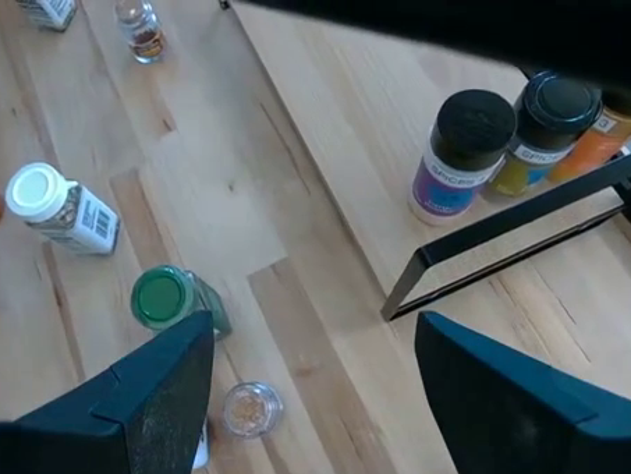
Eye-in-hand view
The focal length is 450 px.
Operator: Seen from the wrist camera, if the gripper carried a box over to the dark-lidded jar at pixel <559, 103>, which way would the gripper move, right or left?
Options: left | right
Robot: right
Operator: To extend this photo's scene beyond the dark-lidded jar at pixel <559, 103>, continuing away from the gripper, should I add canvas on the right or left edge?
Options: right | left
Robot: right
